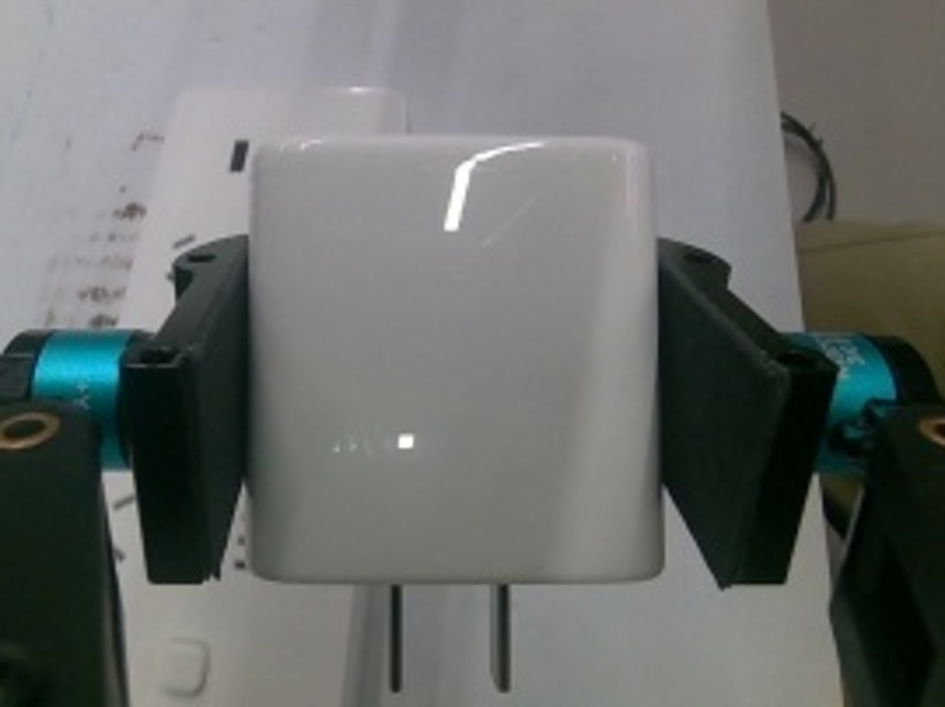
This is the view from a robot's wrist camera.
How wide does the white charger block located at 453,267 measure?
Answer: 4.8 centimetres
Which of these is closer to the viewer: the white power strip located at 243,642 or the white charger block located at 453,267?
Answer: the white charger block
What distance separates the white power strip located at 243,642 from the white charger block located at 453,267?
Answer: 15.4 centimetres
